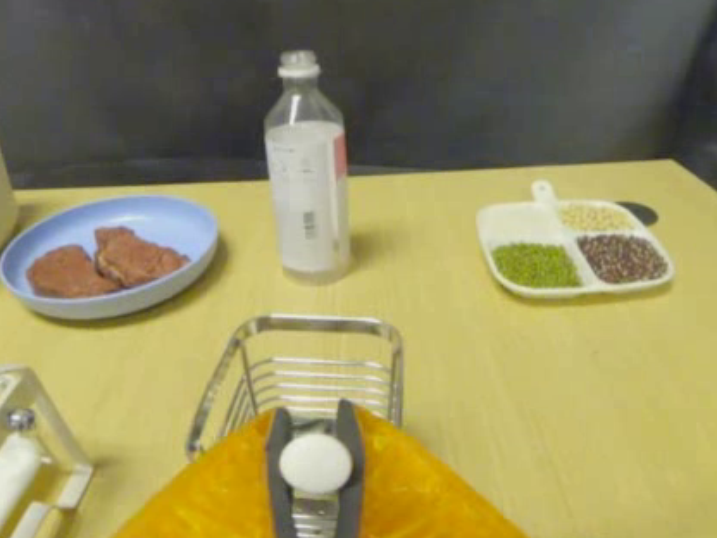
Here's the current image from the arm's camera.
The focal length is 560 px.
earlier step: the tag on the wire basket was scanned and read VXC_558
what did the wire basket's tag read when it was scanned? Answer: the wire basket's tag read VXC_558.
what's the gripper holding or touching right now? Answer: it looks like it's gripping something with a round white end.
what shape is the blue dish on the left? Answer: round, with a raised rim
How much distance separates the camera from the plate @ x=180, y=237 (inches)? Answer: 20.1 in
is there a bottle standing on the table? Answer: yes, there is
